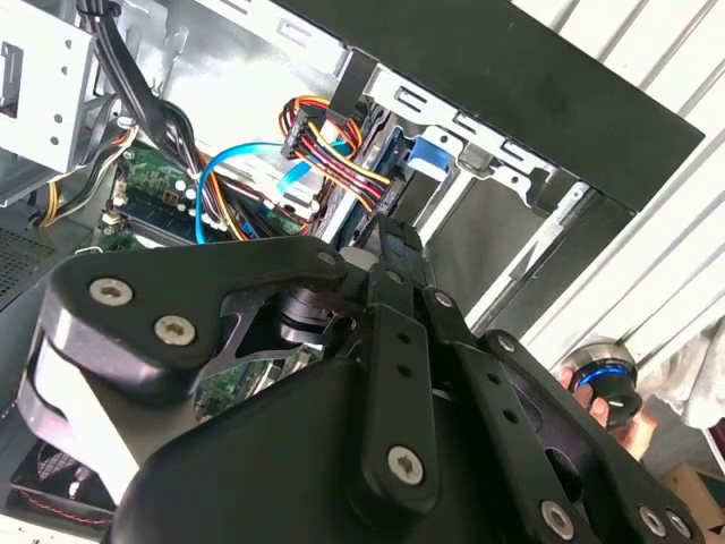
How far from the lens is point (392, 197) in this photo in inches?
7.53

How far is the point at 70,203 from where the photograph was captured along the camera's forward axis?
34.6cm

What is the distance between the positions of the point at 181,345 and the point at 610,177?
0.555ft

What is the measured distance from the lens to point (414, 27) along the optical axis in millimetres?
148

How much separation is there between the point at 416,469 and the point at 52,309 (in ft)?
0.189

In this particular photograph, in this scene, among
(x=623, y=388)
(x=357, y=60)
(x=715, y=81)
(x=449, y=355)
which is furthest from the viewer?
(x=623, y=388)

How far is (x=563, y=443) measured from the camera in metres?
0.099

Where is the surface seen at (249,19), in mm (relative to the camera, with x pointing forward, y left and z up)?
(152, 38, 85)

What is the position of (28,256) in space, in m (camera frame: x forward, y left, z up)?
(0.327, 0.244, 0.010)

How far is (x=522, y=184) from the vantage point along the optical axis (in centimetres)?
19.1

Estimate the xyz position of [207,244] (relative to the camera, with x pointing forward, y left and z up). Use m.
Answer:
(0.094, 0.032, 0.005)

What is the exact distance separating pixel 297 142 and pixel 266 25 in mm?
50

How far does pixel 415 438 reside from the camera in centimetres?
6.8

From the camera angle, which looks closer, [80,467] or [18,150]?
[18,150]

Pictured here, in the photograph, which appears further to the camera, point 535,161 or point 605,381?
point 605,381

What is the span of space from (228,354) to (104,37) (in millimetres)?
172

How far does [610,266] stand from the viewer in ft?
1.304

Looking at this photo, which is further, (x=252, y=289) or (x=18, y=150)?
(x=18, y=150)

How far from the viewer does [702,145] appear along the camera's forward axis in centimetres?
34.0

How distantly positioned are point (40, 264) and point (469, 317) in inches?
12.17

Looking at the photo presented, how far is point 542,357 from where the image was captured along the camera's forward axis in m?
0.455

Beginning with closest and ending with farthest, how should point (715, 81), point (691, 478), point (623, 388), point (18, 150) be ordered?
1. point (18, 150)
2. point (715, 81)
3. point (623, 388)
4. point (691, 478)
